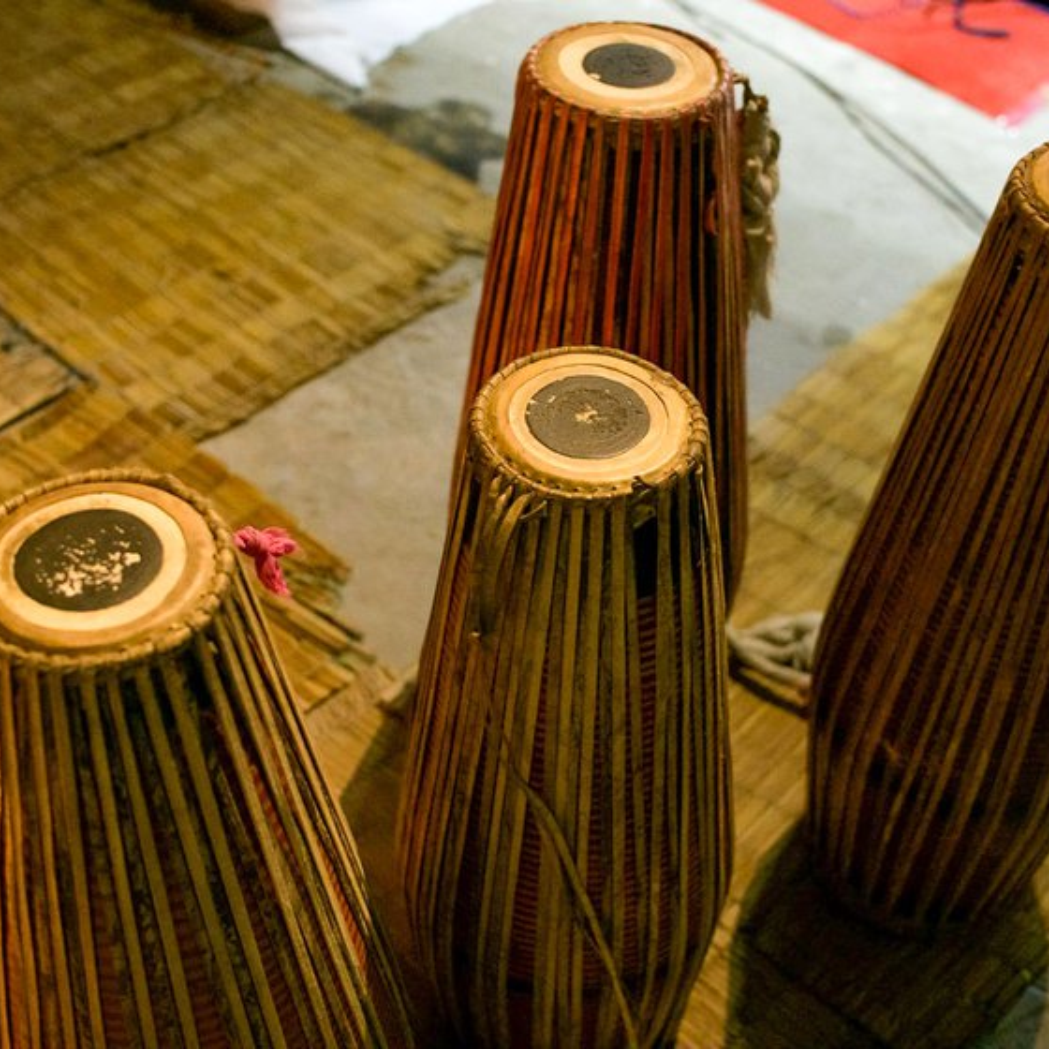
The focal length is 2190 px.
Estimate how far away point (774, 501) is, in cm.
213.8
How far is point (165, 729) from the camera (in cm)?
113.3
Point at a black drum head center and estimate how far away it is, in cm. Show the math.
Pixel: (88, 561)
Edge pixels: (15, 574), (162, 547)
Apparent span = sqrt((162 - 15)^2 + (574 - 547)^2) = 149 px
True span ≈ 7.7 cm
Depth = focal length * true span / apparent span = 2190 * 7.7 / 149 = 113.2 cm
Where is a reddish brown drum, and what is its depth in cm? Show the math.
Pixel: (628, 225)
Edge pixels: (594, 29), (729, 590)
Apparent span = sqrt((729 - 594)^2 + (590 - 29)^2) = 577 px
True span ≈ 40.1 cm
Depth = focal length * true span / apparent span = 2190 * 40.1 / 577 = 152.2 cm
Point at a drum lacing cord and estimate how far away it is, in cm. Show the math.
Pixel: (759, 195)
Edge pixels: (744, 77), (761, 315)
Apparent span = sqrt((761 - 744)^2 + (315 - 77)^2) = 239 px
True span ≈ 17.4 cm
Depth = focal length * true span / apparent span = 2190 * 17.4 / 239 = 159.4 cm
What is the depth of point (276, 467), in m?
2.136
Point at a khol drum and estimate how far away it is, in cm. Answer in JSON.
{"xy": [1018, 542], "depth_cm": 148.0}
